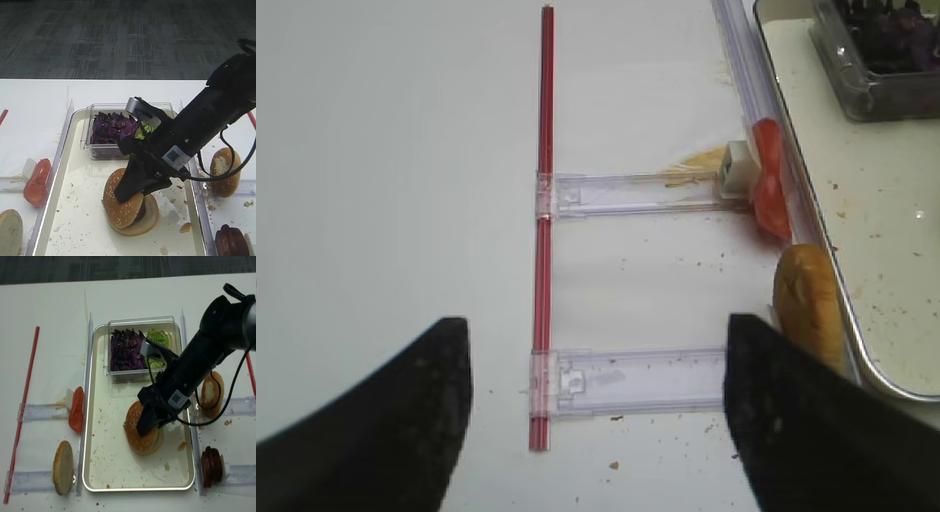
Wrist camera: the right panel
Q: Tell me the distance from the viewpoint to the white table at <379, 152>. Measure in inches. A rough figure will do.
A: Maybe 16in.
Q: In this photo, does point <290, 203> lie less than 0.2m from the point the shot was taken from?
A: No.
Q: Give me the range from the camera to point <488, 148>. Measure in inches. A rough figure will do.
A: The depth is 16in.
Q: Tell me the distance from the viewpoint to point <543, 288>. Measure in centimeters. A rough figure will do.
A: 35cm.
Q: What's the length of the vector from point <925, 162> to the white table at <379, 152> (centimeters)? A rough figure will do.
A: Approximately 40cm.
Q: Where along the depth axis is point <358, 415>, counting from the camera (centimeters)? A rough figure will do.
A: The camera is 8cm from point <358, 415>.
